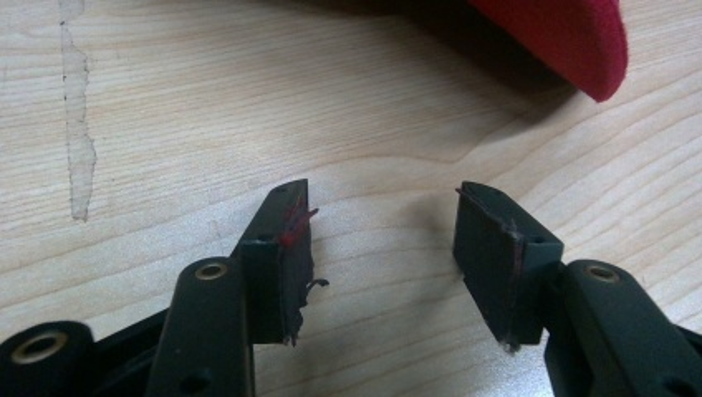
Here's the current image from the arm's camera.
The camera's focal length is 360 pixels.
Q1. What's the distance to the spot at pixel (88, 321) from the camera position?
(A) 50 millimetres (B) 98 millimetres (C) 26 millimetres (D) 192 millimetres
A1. B

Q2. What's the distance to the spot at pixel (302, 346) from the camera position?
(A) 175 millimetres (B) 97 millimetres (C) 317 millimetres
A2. B

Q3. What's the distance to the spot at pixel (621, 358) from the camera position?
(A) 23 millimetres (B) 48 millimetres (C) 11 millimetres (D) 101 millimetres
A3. B

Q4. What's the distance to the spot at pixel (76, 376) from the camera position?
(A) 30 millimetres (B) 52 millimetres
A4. B

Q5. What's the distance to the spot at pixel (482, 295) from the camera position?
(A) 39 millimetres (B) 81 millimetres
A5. B

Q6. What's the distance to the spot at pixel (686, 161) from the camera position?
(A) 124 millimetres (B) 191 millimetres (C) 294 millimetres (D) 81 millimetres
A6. A

